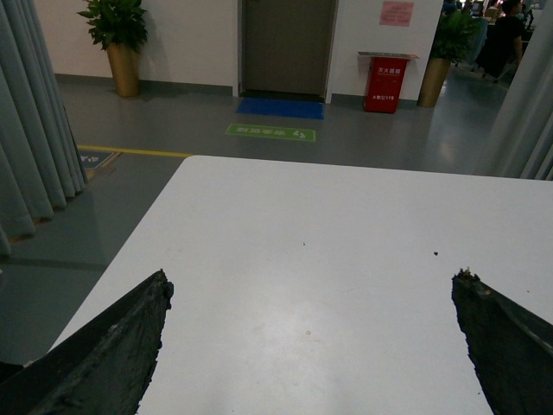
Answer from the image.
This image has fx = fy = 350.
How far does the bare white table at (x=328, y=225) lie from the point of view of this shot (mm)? 539 millimeters
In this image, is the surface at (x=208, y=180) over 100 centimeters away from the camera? No
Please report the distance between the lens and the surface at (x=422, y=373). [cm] 31.6 centimeters
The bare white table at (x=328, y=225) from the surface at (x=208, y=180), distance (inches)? 9.9 inches
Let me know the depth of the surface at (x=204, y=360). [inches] 12.5 inches
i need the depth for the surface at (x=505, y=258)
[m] 0.492 meters
